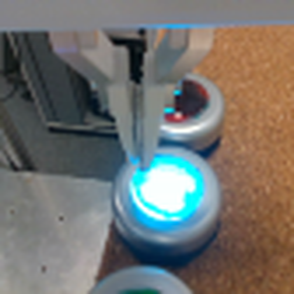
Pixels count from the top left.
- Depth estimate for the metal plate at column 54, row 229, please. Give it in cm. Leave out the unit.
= 72.0
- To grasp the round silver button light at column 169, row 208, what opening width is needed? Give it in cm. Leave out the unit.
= 6.1
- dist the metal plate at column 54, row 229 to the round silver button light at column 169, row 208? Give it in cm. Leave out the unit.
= 56.3
